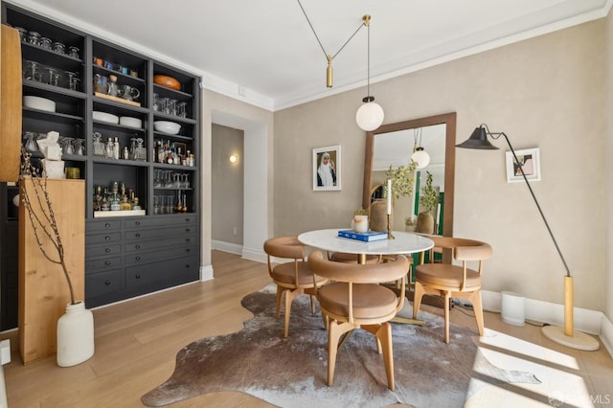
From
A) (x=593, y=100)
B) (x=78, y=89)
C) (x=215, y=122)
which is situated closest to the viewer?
(x=593, y=100)

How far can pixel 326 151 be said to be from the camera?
160 inches

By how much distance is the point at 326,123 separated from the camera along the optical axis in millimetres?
4098

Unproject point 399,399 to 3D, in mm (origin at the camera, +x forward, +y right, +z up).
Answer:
(1550, 529, -1110)

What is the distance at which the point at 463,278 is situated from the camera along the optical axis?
2.16 meters

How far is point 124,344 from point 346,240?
76.4 inches

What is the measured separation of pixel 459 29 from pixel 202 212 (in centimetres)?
365

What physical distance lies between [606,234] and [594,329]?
0.81 metres

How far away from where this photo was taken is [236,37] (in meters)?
2.93

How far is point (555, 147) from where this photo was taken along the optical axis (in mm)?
2453

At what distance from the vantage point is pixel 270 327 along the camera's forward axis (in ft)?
7.94

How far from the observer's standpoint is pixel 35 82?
8.10 feet

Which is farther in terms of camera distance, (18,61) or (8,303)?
(8,303)

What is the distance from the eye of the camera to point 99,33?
282 cm

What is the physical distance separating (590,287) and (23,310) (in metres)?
4.42

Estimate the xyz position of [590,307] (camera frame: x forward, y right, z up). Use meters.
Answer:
(2.33, 2.42, -0.88)

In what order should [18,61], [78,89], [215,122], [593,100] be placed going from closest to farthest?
[18,61], [593,100], [78,89], [215,122]

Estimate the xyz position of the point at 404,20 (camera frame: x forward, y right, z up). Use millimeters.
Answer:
(2604, 935, 1747)

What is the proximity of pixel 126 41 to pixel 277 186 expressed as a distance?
2723 millimetres

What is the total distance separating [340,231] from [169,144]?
2.65 metres

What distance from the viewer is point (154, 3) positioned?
95.1 inches

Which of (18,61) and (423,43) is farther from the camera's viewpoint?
(423,43)

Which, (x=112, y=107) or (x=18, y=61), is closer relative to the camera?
(x=18, y=61)
